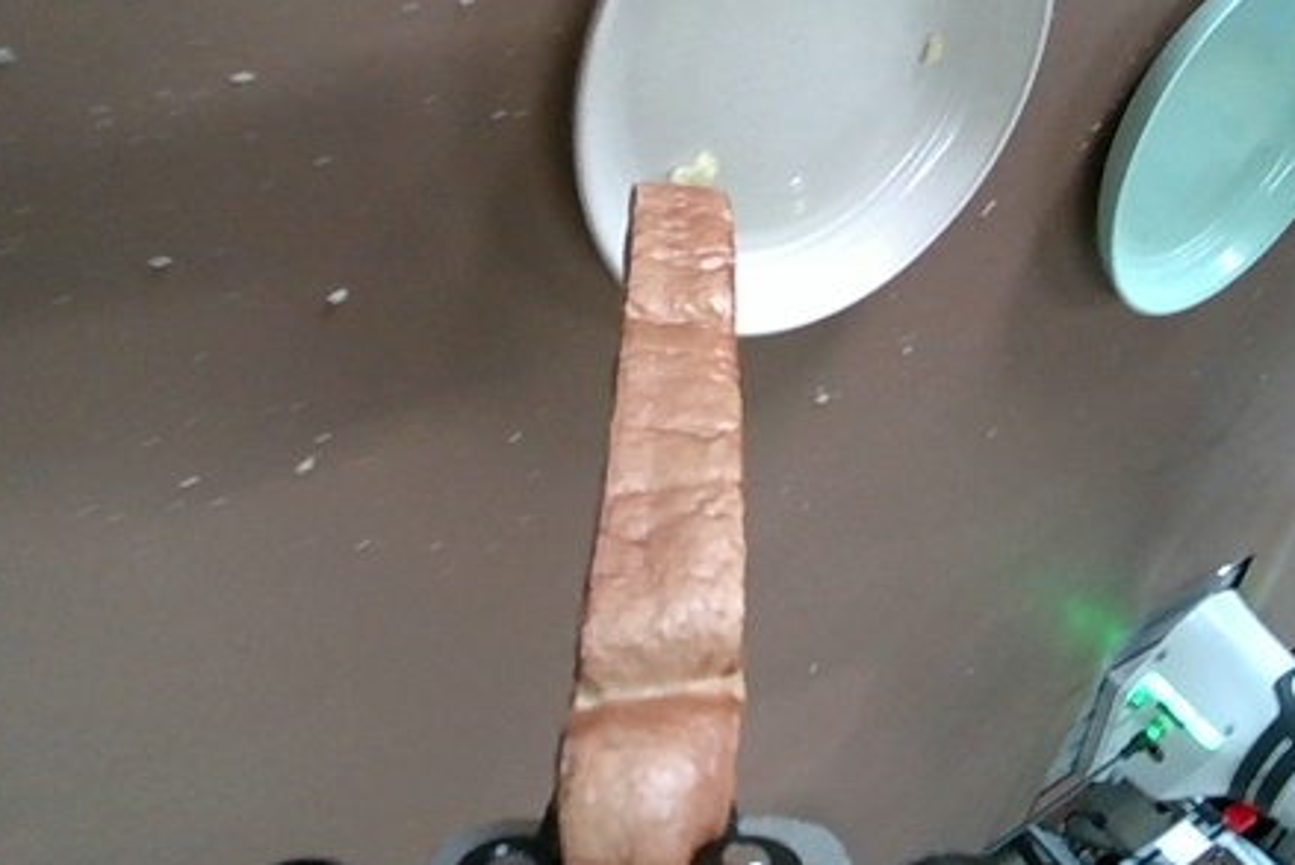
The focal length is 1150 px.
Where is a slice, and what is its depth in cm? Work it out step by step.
Location: (671, 565)
Opposite edges: (581, 604), (745, 622)
Apparent size = sqrt((745 - 581)^2 + (622 - 604)^2) = 165 px
Real size: about 1.9 cm
Distance = focal length * real size / apparent size = 1150 * 1.9 / 165 = 13.2 cm
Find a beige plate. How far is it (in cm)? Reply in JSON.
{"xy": [818, 33], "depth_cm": 40.0}
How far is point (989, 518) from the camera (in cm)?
69.3
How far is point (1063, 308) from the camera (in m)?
0.61
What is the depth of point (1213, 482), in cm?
89.2
